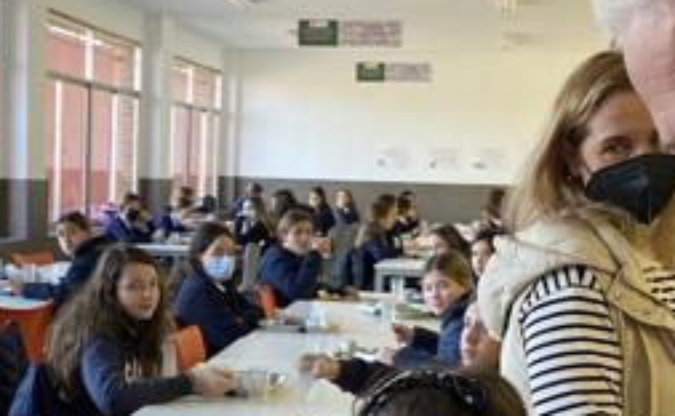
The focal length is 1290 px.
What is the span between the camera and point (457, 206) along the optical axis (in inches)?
783

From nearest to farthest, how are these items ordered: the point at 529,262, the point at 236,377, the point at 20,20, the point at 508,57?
the point at 529,262
the point at 236,377
the point at 20,20
the point at 508,57

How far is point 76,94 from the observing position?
45.5 feet

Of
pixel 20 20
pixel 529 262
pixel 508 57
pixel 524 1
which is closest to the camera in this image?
pixel 529 262

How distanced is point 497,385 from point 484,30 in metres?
15.0

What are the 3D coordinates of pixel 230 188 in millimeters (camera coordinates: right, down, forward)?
(-1659, -307, 20043)

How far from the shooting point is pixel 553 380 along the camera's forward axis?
66.1 inches

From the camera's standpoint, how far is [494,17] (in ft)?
49.4

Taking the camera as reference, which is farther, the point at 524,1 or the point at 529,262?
the point at 524,1

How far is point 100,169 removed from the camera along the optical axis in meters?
14.9

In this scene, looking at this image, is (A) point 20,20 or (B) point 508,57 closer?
(A) point 20,20

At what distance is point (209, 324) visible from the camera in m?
5.70

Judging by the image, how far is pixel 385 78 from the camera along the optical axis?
18.9 metres

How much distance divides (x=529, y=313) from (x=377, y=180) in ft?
60.4

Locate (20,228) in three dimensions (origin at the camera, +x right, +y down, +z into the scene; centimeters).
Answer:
(-277, 17, 1115)

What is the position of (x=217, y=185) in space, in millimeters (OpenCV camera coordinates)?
(-1833, -343, 19688)

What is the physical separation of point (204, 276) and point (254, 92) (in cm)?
1473

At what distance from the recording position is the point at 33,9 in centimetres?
1121

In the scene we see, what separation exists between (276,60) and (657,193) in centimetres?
1868

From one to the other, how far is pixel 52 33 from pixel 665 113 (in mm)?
12387

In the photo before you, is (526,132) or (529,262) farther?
(526,132)

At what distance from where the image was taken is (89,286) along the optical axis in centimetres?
404

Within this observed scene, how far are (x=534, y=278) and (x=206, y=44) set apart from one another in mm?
17142
